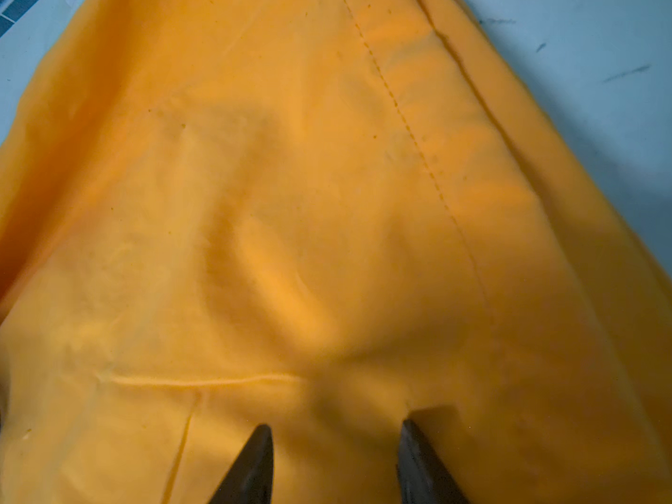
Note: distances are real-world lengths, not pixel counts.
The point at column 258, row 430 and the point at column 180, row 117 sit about 13.3 cm from each other.
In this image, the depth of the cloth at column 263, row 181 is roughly 12.2 cm.
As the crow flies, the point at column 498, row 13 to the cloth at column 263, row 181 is 9.3 cm.
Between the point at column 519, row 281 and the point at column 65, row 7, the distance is 48.3 cm.
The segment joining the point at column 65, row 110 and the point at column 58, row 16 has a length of 29.2 cm.
